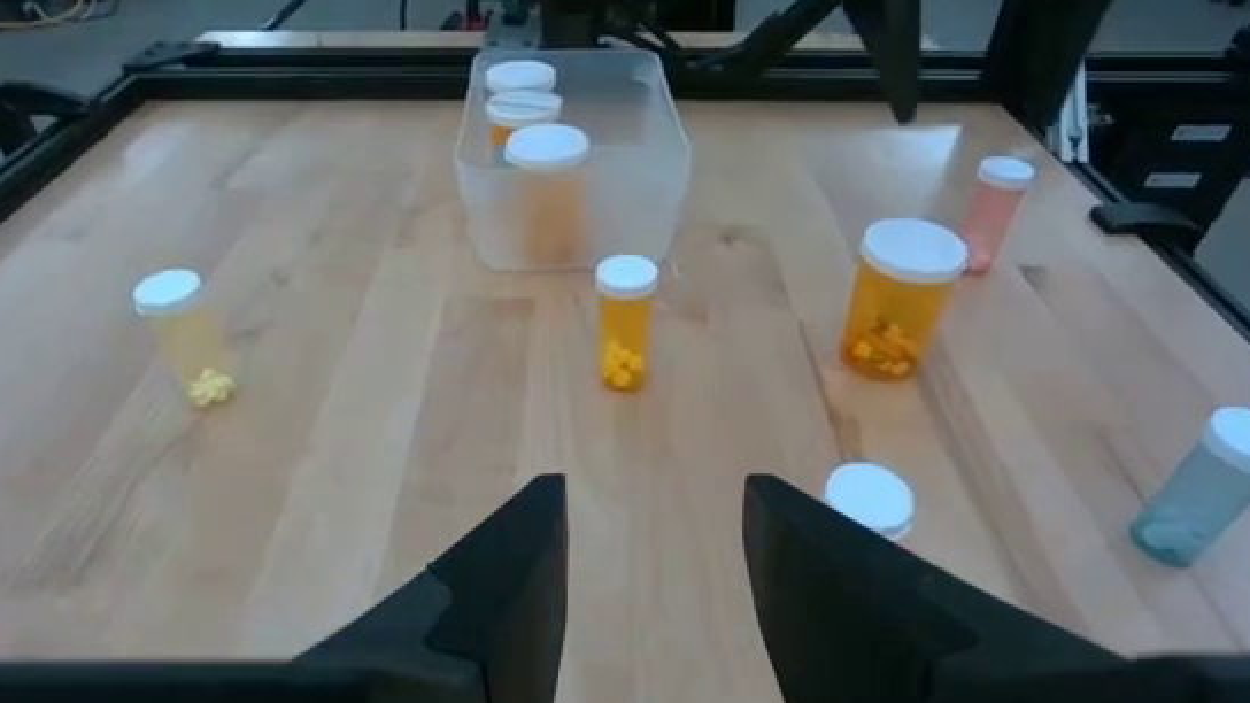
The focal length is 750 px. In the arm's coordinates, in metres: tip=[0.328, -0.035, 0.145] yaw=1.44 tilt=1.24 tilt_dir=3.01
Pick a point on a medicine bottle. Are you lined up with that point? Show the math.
Medicine bottle: at (623, 272)
Going straight down, the gripper lands: below the picture
Offset right in the picture ~ 0.003 m
Offset up in the picture ~ 0.205 m
Picture right, in the arm's axes = (cos(yaw), sin(yaw)) = (cos(1.44), sin(1.44)) = (0.130, 0.991)
Picture up, in the arm's axes = (-sin(yaw), cos(yaw)) = (-0.991, 0.130)
Move = offset right * picture right + offset up * picture up = 0.003 * (0.130, 0.991) + 0.205 * (-0.991, 0.130) = (-0.203, 0.030) m
New position = tip + move = (0.328, -0.035) + (-0.203, 0.030) = (0.125, -0.005) m
Distance to move = sqrt((-0.203)**2 + 0.030**2) = 0.205 m
Lined up (within 0.02 m)? 0.205 >= 0.02, so no
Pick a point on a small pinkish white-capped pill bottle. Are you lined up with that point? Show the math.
Small pinkish white-capped pill bottle: at (1007, 175)
Going straight down, the gripper lands: below the picture
Offset right in the picture ~ 0.209 m
Offset up in the picture ~ 0.300 m
Picture right, in the arm's axes = (cos(yaw), sin(yaw)) = (cos(1.44), sin(1.44)) = (0.130, 0.991)
Picture up, in the arm's axes = (-sin(yaw), cos(yaw)) = (-0.991, 0.130)
Move = offset right * picture right + offset up * picture up = 0.209 * (0.130, 0.991) + 0.300 * (-0.991, 0.130) = (-0.270, 0.246) m
New position = tip + move = (0.328, -0.035) + (-0.270, 0.246) = (0.058, 0.211) m
Distance to move = sqrt((-0.270)**2 + 0.246**2) = 0.365 m
Lined up (within 0.02 m)? 0.365 >= 0.02, so no
